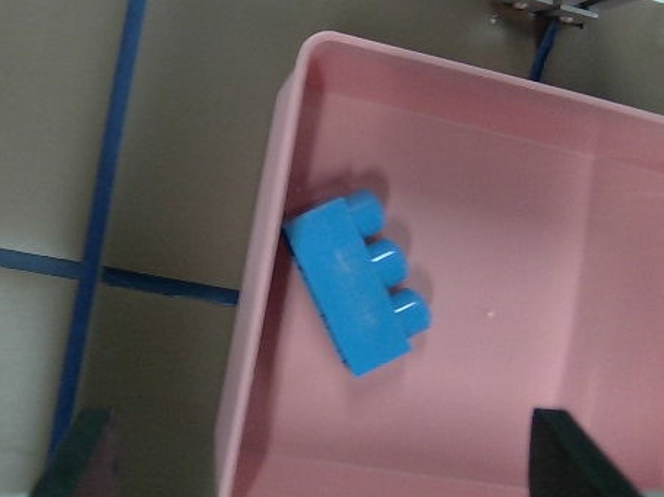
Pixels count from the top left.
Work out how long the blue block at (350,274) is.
Approximately 98 millimetres
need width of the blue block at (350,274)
Approximately 57 millimetres
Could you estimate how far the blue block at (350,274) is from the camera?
Approximately 383 millimetres
